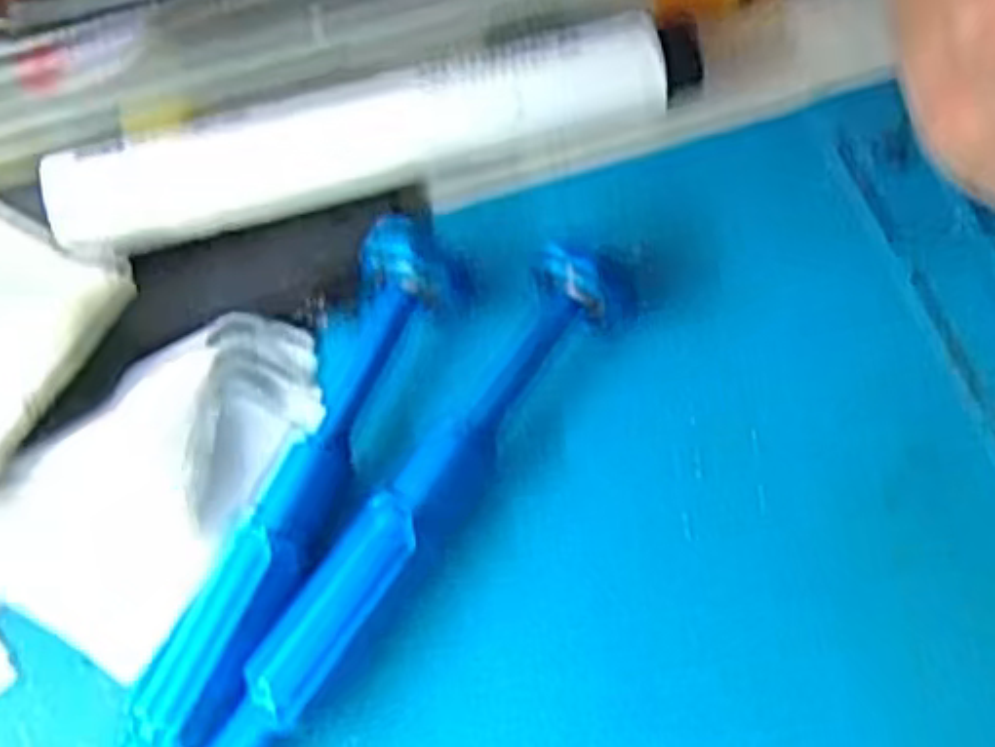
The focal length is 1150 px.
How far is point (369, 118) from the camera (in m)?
0.18
